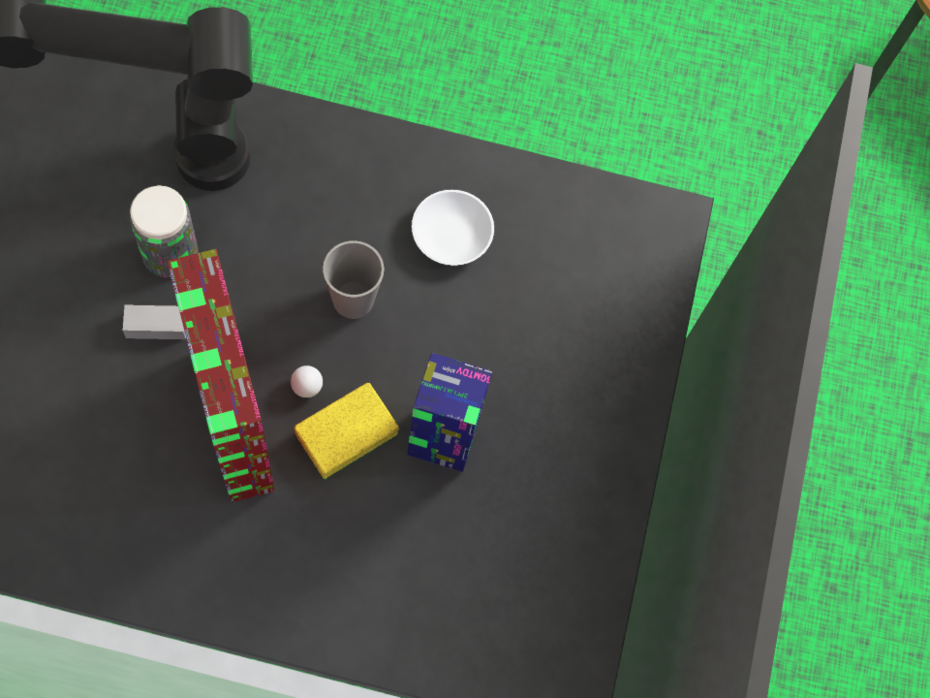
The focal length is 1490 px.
How far away from the viewer does the jar @ x=162, y=228 sit? Use a full sentence.
The camera is separated from the jar @ x=162, y=228 by 180 cm.
From the camera's point of view, which is nearer: the bowl @ x=452, y=227 or the box @ x=222, y=374? Use a full sentence.
Of the bowl @ x=452, y=227 and the box @ x=222, y=374, the shallower in depth is the box.
Looking at this photo, is point x=847, y=491 farther from the camera than the cup @ x=353, y=277? (yes/no)
Yes.
Which lies at a shorter distance from the camera: point x=263, y=71 or point x=442, y=378? Use a full sentence.
Comparing point x=263, y=71 with point x=442, y=378, the nearer to the camera is point x=442, y=378.
How far back from the lens is point x=259, y=485? Use a full sentence.
Point x=259, y=485 is at a depth of 179 cm.
Identify the one closer to the camera: point x=921, y=227 or point x=407, y=183. Use a full sentence.
Depth-wise, of point x=921, y=227 and point x=407, y=183, the nearer is point x=407, y=183.
The box @ x=222, y=374 and the cup @ x=353, y=277: distance? Use a full sentence.
The actual distance between the box @ x=222, y=374 and the cup @ x=353, y=277 is close to 39 cm.
